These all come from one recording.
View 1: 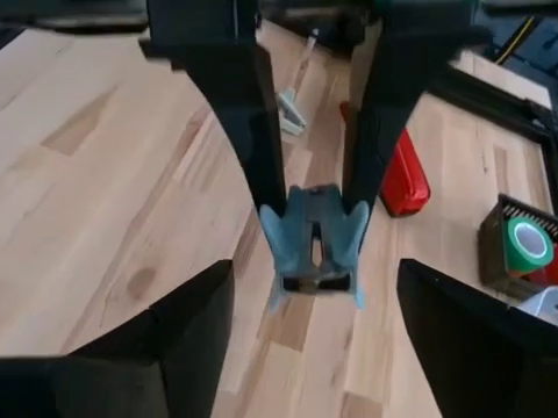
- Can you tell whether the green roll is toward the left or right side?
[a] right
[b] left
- a
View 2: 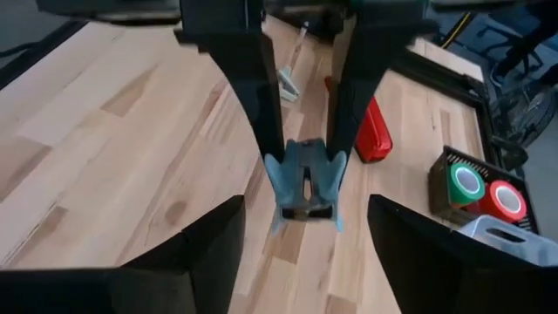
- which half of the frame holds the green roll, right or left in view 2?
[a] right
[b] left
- a
